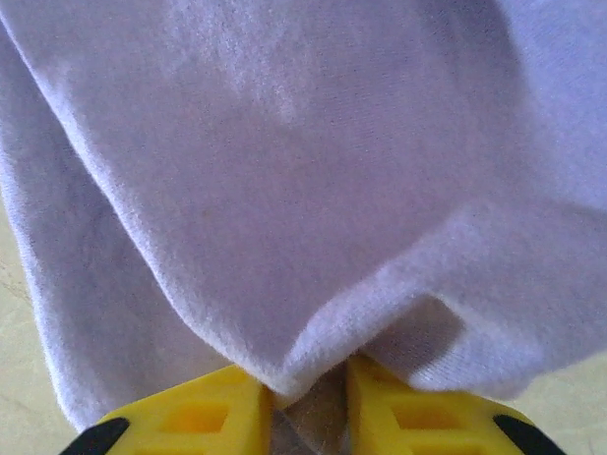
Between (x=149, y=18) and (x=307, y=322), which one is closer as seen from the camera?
(x=307, y=322)

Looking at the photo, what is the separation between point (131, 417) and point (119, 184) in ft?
0.159

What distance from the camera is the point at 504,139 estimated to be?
94 millimetres

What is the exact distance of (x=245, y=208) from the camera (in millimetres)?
86

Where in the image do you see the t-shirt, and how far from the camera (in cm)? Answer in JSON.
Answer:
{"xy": [287, 171], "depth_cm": 8.9}

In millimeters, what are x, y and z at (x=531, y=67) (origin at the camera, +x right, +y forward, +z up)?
(55, 94, 39)

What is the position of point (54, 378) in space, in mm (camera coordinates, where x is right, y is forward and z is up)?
(-62, 95, -38)

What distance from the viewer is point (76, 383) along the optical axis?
93 mm

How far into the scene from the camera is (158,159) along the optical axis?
0.286 ft

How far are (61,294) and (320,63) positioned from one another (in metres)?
0.086

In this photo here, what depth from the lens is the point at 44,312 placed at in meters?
0.096

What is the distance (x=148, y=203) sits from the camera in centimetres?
8.4

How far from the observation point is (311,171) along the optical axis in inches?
3.54

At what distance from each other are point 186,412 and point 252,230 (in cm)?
3.8

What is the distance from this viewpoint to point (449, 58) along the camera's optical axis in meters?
0.097

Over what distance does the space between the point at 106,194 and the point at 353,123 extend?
0.197 feet

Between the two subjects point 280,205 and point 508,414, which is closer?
point 508,414
